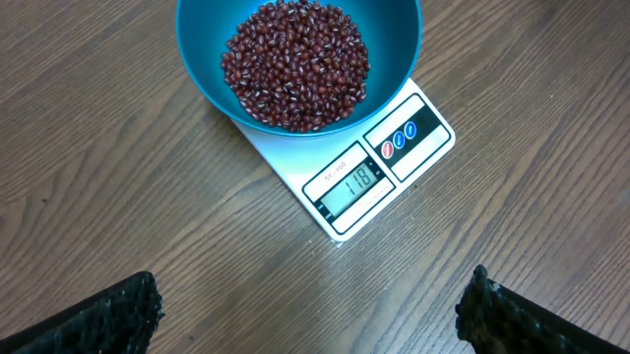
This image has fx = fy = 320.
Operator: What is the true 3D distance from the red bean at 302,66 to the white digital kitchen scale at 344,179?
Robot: That's roughly 0.101 m.
